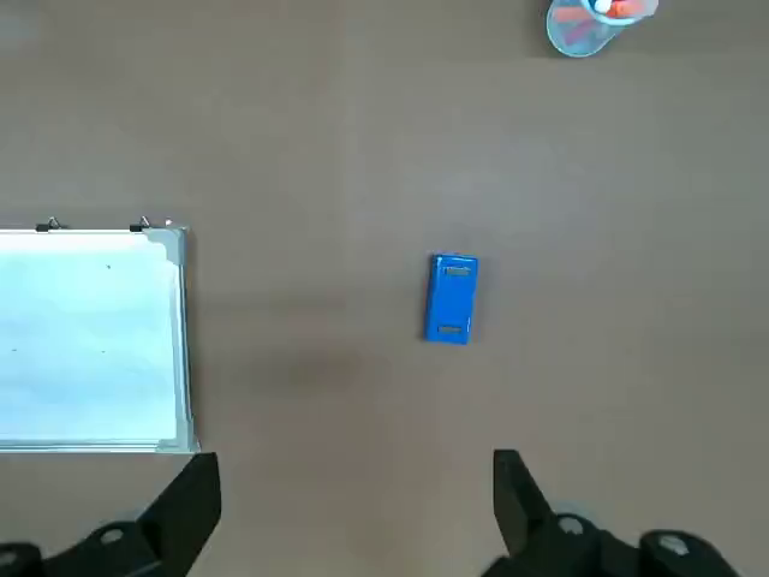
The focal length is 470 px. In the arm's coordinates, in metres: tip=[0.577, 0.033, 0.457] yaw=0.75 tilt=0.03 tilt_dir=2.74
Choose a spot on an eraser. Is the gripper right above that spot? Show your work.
Eraser: at (453, 298)
Spot straight below the gripper: (384, 300)
Error right in the picture ≈ 0.085 m
Error up in the picture ≈ 0.006 m
Picture right, in the arm's axes = (cos(yaw), sin(yaw)) = (cos(0.75), sin(0.75)) = (0.732, 0.682)
Picture up, in the arm's axes = (-sin(yaw), cos(yaw)) = (-0.682, 0.732)
Move = error right × picture right + error up × picture up = 0.085 × (0.732, 0.682) + 0.006 × (-0.682, 0.732) = (0.058, 0.062) m
Target = tip + move = (0.577, 0.033) + (0.058, 0.062) = (0.635, 0.095) m
Distance to move = √(0.058² + 0.062²) = 0.085 m
Lined up (within 0.02 m)? 0.085 ≥ 0.02, so no
